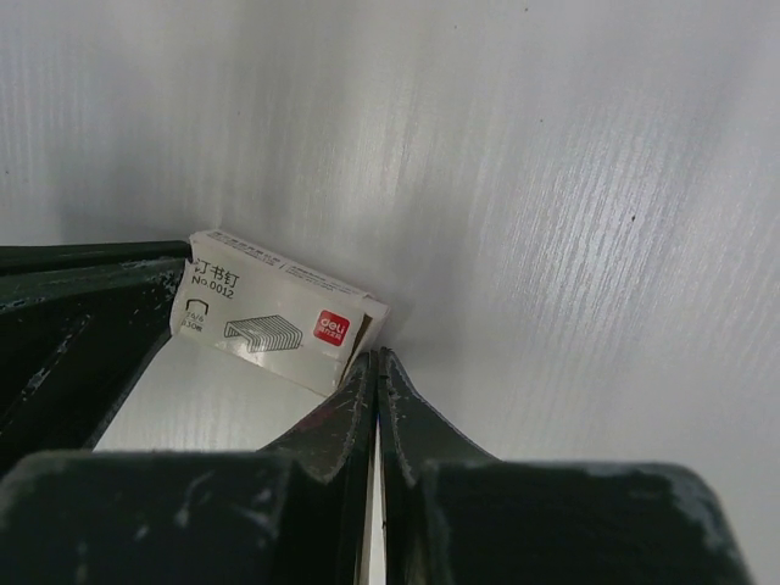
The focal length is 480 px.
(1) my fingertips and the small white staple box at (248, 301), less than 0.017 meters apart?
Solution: no
